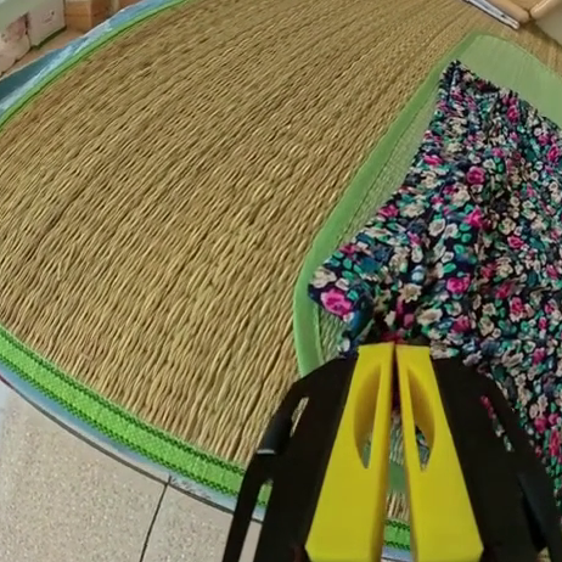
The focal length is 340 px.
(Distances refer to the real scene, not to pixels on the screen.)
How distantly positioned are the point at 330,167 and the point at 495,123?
0.641ft

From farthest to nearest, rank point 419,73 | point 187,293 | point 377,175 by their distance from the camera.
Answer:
point 419,73, point 377,175, point 187,293

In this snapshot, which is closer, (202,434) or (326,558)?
(326,558)

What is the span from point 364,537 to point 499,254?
26.4cm

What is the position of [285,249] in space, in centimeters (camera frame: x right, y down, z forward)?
(0.2, -2.1, 23.5)

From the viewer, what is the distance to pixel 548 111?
410 millimetres

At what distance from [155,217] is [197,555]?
76.2 cm

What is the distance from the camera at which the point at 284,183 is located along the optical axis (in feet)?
0.857

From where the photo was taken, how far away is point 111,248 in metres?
0.223

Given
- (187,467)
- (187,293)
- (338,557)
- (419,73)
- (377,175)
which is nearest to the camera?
(338,557)

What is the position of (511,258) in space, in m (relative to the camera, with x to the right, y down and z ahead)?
(0.191, -0.028, 0.246)

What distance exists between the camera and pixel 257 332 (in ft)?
0.679

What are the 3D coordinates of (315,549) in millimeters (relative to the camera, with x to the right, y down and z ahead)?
(3, 52, 54)

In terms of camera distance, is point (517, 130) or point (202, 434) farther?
point (517, 130)

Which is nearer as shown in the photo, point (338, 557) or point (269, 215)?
point (338, 557)

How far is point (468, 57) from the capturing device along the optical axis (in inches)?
16.70

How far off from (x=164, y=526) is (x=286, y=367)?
0.726m

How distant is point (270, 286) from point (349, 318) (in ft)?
0.188

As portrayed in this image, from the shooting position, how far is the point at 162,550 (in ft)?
2.052

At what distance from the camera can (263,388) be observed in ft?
0.631

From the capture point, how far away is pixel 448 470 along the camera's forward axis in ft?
0.204

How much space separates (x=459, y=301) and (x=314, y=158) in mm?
162

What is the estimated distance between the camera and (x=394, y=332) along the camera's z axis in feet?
0.657
